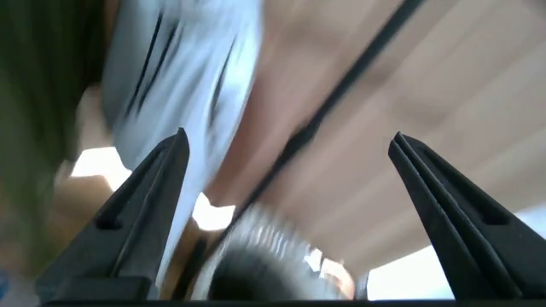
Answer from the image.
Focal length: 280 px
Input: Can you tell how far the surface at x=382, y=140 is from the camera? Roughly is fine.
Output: Approx. 76 centimeters.
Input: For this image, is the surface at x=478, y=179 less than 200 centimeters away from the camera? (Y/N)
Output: Y.
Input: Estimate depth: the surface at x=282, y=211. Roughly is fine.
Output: Approx. 108 centimeters.
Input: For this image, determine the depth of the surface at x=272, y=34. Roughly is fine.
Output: Approx. 58 centimeters.
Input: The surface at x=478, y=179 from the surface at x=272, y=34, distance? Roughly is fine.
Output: Approx. 68 centimeters.
